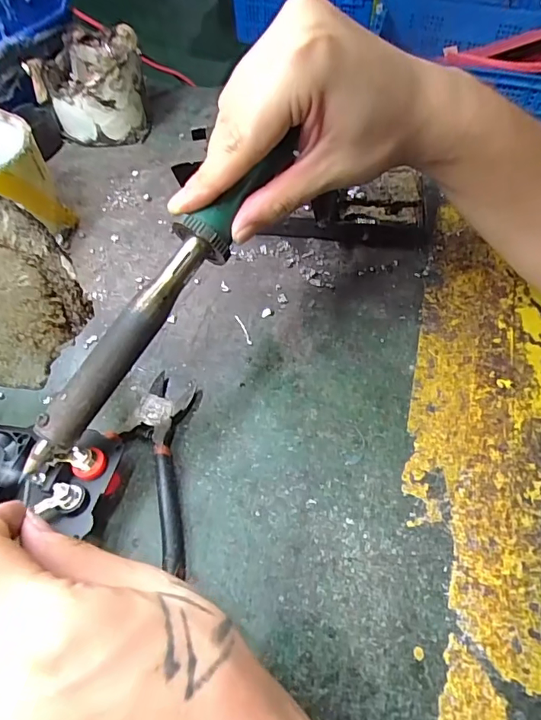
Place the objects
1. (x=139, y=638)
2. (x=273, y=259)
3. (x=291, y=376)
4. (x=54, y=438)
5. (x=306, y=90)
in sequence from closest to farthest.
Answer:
(x=139, y=638) < (x=306, y=90) < (x=54, y=438) < (x=291, y=376) < (x=273, y=259)

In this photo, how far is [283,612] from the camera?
229 mm

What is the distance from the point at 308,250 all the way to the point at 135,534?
222 millimetres

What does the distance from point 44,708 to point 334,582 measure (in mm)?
143

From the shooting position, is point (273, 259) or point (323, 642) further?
point (273, 259)

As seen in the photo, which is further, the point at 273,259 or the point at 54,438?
the point at 273,259

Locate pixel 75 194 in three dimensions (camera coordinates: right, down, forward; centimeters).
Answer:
(-15.3, -13.1, 38.6)

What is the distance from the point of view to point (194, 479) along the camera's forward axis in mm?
264

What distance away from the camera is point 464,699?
21.0 centimetres

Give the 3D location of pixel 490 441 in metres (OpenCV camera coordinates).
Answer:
(0.123, 0.046, 0.275)

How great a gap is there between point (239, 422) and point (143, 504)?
0.222 ft

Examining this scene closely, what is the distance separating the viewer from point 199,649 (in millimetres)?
152

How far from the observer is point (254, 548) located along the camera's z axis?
244mm

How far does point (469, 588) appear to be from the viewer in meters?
0.234

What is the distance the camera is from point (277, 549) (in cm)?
24.4

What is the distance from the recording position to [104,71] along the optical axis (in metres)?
0.378

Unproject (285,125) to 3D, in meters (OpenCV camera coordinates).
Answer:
(0.007, -0.104, 0.217)

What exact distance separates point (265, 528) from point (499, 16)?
1.789 metres

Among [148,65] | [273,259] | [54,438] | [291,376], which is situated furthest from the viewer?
[148,65]

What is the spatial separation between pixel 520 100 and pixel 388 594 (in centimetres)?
144.3

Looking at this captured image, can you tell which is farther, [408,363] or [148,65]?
[148,65]

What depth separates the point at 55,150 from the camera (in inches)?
16.64

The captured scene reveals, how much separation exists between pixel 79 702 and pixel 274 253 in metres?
0.285
